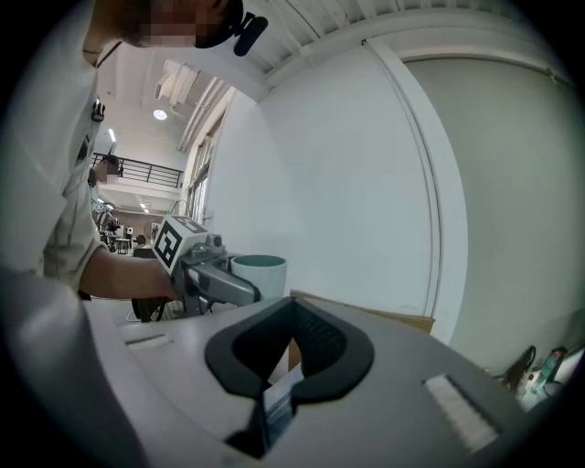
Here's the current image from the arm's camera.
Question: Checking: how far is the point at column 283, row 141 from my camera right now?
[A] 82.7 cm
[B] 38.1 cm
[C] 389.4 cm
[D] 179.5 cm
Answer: A

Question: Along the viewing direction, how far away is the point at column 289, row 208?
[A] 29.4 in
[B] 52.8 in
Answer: A

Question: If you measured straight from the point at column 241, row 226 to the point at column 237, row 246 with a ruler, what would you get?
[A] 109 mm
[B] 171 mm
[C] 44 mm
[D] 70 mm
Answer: B

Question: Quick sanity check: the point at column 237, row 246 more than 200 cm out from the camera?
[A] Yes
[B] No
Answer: B

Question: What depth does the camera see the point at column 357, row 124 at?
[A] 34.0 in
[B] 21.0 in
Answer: B

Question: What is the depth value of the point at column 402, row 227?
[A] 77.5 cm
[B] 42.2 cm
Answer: B

